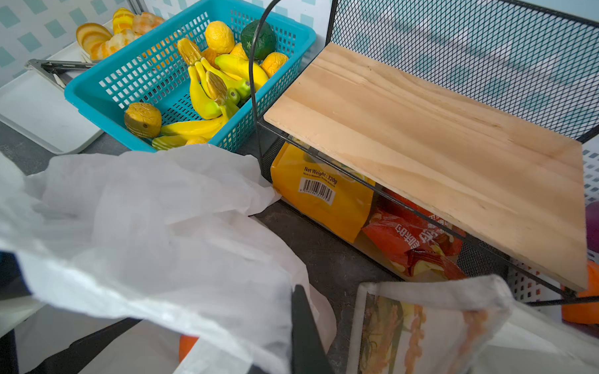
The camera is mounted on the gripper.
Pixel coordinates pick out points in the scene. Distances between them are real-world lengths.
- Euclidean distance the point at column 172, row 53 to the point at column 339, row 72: 36.6 centimeters.
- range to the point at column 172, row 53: 42.8 centimeters.
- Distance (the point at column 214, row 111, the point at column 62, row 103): 34.5 centimeters.
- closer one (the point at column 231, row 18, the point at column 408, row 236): The point at column 408, row 236.
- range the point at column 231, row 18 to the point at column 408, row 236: 52.2 centimeters.
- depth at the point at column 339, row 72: 26.4 centimeters.
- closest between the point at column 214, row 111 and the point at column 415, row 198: The point at column 415, row 198.
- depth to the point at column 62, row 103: 43.4 centimeters.
